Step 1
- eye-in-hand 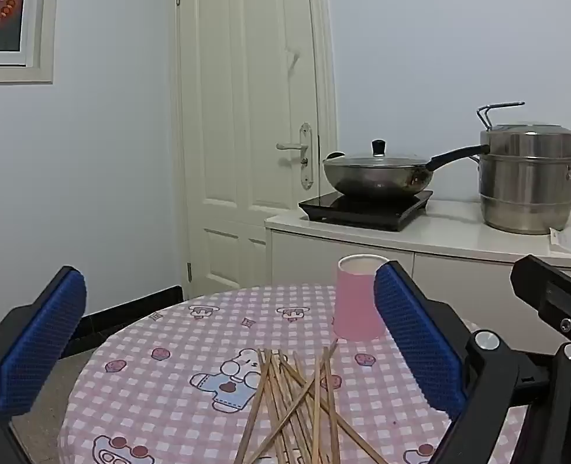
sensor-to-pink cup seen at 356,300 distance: 49.0 cm
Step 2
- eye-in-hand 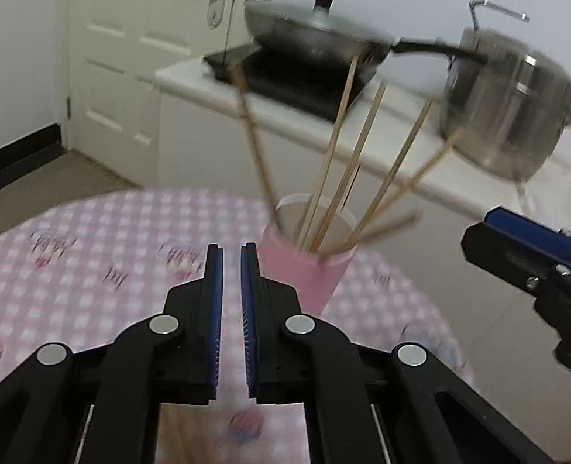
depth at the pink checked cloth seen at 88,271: 32.9 cm
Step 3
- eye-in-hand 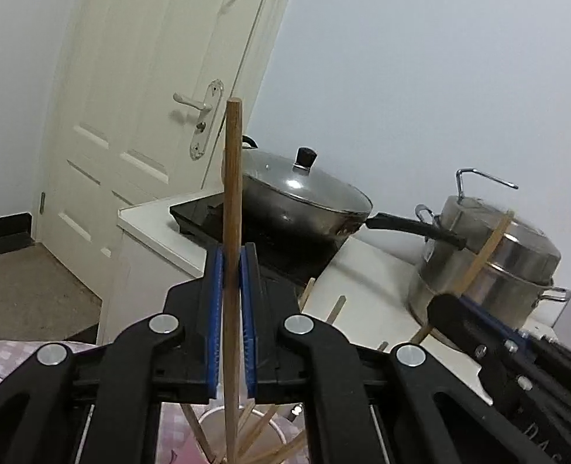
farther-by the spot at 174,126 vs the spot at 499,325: 93.6 cm
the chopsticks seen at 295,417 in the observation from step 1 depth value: 35.6 cm
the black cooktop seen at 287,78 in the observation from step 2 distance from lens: 59.5 cm
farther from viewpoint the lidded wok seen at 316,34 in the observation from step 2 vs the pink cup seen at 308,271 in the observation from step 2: The lidded wok
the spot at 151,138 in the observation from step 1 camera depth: 176.7 cm
